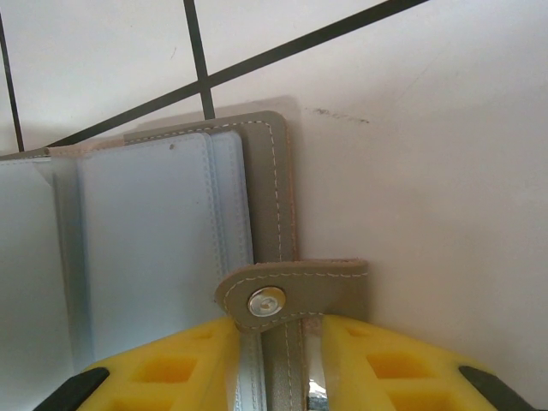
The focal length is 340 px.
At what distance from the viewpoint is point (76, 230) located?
11.6 centimetres

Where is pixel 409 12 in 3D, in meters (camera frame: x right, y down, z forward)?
(0.033, -0.047, 0.080)

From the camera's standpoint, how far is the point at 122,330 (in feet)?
0.360

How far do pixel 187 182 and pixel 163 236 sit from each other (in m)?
0.019

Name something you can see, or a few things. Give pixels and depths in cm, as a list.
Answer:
- opened card holder (163, 248): 10.0 cm

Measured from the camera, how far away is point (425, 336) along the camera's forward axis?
0.083 meters

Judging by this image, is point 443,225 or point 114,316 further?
point 114,316

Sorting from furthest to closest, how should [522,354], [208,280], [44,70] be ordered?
1. [44,70]
2. [208,280]
3. [522,354]

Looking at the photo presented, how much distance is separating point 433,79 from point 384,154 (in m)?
0.020

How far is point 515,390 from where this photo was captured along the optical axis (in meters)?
0.075

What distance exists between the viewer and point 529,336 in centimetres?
7.4

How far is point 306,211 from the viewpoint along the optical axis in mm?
94

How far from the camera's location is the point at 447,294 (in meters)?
0.080

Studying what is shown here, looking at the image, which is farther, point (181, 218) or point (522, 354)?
point (181, 218)

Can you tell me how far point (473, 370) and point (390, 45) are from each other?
0.073m

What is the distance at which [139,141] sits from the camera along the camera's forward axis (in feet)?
0.367

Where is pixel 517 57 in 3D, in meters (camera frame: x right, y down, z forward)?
(0.052, -0.032, 0.072)

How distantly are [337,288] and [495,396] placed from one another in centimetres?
3.8
